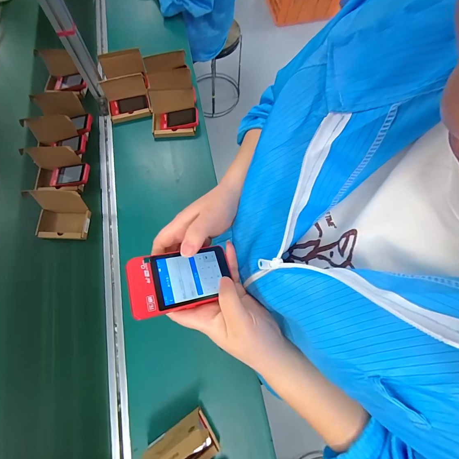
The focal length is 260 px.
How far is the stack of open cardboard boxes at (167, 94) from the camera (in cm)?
81.6
